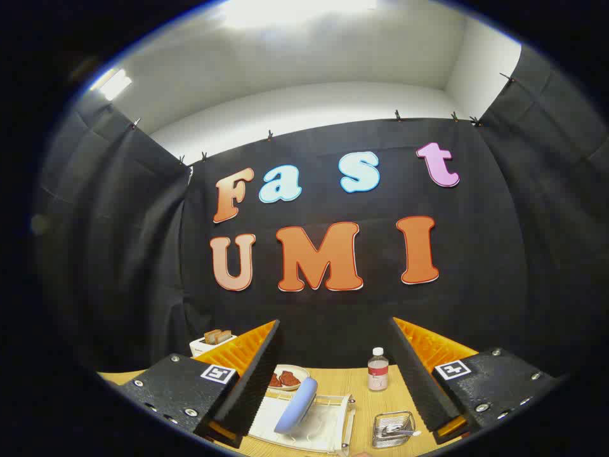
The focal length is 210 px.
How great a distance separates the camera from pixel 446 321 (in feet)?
1.840

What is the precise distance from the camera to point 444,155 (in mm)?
724

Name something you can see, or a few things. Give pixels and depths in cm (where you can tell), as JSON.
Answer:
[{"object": "white dish rack", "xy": [327, 422]}, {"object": "bottle", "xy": [377, 369], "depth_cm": 39.1}, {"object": "light wooden table", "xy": [358, 387], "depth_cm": 44.0}, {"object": "small wire basket", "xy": [393, 428]}, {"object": "ceiling light", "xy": [114, 84]}, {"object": "pale blue plate", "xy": [296, 404]}]

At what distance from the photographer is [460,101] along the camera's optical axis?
91.9cm

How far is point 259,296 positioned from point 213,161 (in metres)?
0.926

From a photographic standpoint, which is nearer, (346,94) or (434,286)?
(434,286)

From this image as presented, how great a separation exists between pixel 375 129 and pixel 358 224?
564mm

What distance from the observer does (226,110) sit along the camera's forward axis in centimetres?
139.0

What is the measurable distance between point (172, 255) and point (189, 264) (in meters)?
0.120

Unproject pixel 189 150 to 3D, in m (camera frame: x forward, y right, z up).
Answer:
(1.326, -0.907, 0.693)

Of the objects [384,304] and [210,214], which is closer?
[384,304]

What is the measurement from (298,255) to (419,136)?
32.93 inches

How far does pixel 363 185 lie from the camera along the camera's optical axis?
79.9cm

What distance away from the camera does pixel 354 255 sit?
732 millimetres

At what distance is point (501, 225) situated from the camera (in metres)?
0.564

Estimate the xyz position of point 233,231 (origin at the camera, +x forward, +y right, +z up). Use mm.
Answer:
(934, -332, -13)

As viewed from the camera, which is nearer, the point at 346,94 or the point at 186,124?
the point at 346,94

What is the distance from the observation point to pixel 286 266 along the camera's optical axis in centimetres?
80.2
